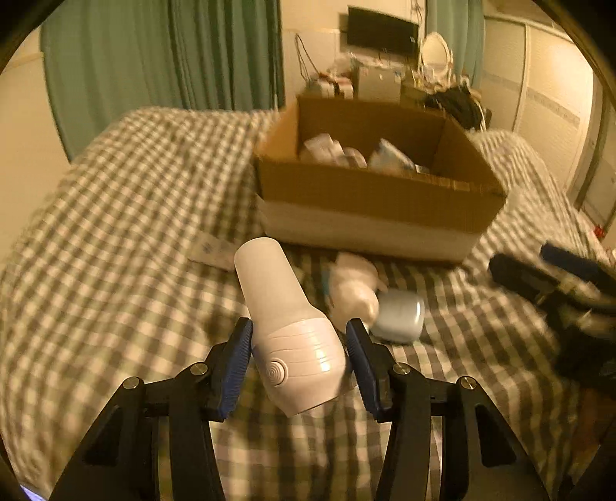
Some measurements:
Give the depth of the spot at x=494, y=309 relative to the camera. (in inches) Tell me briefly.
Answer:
6.1 inches or so.
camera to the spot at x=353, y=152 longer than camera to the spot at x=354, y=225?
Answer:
Yes
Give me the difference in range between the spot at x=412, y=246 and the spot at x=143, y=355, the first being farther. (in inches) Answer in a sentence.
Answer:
The spot at x=412, y=246 is farther by 3.8 inches.
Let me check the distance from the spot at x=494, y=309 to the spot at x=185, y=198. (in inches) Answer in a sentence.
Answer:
I'd say 13.9 inches.
